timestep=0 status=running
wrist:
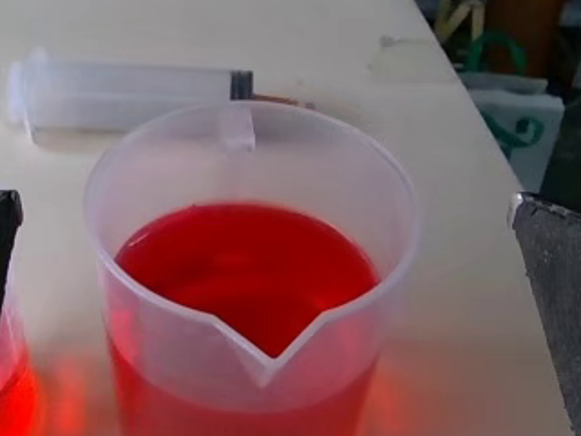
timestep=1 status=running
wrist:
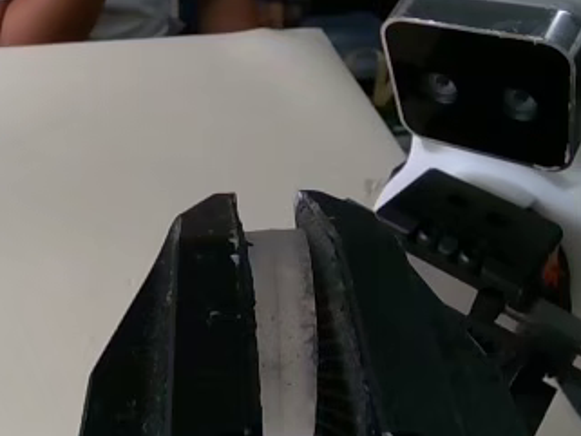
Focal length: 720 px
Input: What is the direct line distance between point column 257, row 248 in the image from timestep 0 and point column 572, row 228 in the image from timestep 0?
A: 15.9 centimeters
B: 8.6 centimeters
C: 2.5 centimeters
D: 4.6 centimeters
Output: A: 15.9 centimeters
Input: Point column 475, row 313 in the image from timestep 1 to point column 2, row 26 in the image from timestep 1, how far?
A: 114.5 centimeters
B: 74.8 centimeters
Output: B: 74.8 centimeters
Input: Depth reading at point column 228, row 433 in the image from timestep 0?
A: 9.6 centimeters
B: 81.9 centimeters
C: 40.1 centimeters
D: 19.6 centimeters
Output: D: 19.6 centimeters
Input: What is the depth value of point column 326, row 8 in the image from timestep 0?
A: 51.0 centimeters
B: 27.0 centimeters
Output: A: 51.0 centimeters
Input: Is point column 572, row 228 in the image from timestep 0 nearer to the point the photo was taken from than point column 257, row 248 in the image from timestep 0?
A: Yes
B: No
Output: A: Yes
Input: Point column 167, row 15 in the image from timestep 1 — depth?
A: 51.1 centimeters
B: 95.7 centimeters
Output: B: 95.7 centimeters
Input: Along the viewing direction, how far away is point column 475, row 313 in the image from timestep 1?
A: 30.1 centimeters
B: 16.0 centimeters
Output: B: 16.0 centimeters
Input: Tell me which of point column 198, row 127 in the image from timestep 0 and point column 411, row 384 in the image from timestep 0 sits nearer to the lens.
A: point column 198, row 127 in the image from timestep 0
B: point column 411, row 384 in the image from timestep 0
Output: A: point column 198, row 127 in the image from timestep 0
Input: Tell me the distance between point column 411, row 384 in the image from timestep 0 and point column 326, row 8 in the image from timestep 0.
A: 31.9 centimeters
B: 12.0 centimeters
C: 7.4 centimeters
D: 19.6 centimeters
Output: A: 31.9 centimeters
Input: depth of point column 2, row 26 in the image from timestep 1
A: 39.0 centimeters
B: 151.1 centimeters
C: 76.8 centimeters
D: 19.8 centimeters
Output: C: 76.8 centimeters
